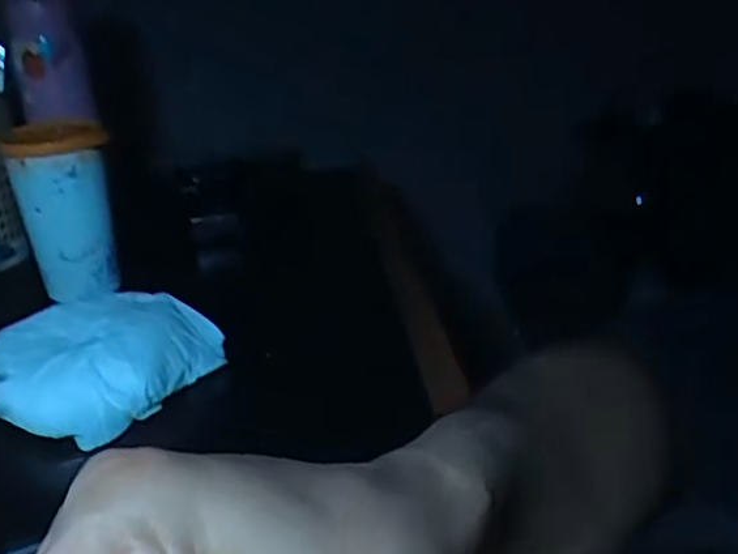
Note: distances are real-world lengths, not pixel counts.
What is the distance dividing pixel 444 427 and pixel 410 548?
0.228 ft

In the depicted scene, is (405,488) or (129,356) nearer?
(405,488)

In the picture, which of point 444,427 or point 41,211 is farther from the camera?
point 41,211

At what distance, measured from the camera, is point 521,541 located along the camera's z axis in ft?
0.79

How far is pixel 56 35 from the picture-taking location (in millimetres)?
594

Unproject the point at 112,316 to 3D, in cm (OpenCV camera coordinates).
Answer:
(-15.5, 2.4, 44.8)

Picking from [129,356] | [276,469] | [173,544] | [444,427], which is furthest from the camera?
[129,356]

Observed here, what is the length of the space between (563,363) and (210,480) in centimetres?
20.5

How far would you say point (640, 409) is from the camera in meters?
0.32

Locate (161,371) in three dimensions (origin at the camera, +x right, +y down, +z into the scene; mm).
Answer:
(-117, 53, 420)

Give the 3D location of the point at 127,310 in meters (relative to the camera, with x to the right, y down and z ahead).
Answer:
(-0.147, 0.020, 0.453)

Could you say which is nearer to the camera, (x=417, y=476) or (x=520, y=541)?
(x=417, y=476)

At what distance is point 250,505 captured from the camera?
0.518 ft

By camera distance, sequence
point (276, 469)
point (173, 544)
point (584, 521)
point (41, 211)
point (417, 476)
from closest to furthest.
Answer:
point (173, 544) → point (276, 469) → point (417, 476) → point (584, 521) → point (41, 211)

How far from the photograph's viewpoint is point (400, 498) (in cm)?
18.2

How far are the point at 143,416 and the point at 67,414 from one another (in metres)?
0.04

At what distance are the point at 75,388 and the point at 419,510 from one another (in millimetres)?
271

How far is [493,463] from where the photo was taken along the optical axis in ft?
0.72

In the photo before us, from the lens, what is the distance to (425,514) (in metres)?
0.18

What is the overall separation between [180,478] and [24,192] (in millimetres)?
426

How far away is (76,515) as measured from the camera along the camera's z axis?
14.6 centimetres

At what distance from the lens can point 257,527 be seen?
15.5 centimetres

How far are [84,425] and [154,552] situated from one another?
276 mm
